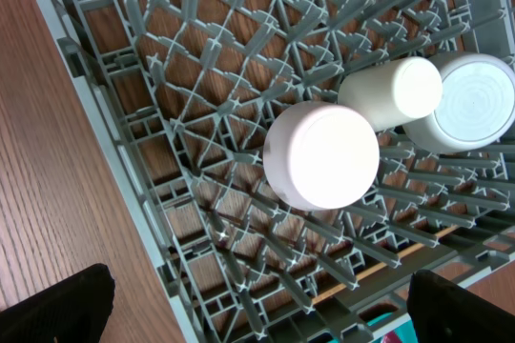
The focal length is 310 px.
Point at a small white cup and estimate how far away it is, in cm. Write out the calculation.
Position in the image: (321, 152)
Edge pixels: (263, 155), (379, 155)
Apparent size = 379 - 263 = 116 px
True size ≈ 11.4 cm
Depth = focal length * true size / apparent size = 310 * 11.4 / 116 = 30.5 cm
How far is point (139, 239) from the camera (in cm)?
34.2
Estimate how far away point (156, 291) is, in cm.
35.1
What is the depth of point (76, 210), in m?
0.32
